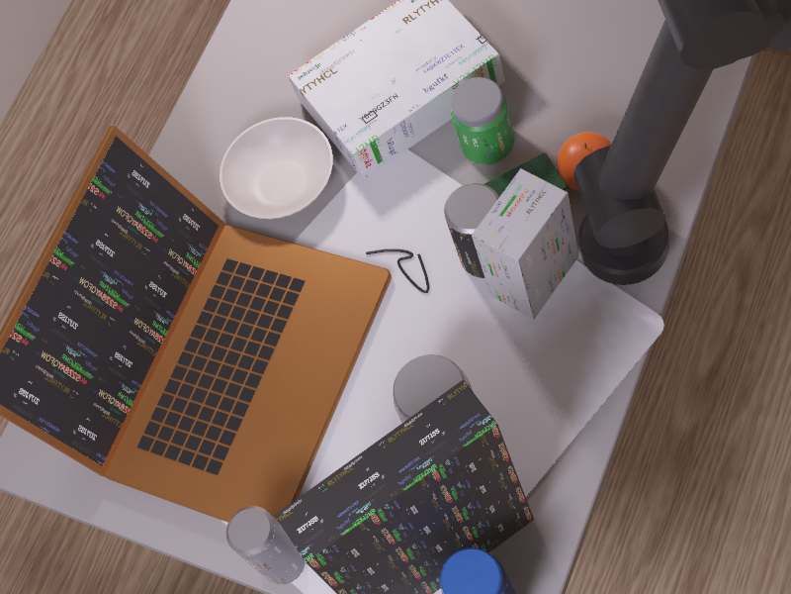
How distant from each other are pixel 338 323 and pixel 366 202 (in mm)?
174

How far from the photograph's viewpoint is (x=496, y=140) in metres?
1.656

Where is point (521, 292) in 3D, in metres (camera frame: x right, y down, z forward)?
(0.144, -0.005, 1.542)

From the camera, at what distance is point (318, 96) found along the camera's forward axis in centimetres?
172.4

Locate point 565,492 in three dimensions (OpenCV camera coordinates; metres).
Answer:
(0.188, 0.217, 1.503)

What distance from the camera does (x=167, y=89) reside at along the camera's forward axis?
2.793 meters

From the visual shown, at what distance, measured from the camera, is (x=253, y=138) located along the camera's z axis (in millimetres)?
1763

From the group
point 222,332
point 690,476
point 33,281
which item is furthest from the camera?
point 690,476

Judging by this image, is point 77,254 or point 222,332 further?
point 222,332

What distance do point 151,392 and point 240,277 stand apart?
0.179m

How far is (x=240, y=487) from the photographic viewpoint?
5.144 ft

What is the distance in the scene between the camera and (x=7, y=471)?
1654mm

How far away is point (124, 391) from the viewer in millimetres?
1622

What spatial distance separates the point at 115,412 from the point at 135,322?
11.0cm

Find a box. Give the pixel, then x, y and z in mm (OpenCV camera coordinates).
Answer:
(526,243), at (142, -58, 1468)

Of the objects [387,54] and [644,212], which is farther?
[387,54]

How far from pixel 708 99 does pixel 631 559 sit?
83.8 centimetres

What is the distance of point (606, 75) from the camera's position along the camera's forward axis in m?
1.727
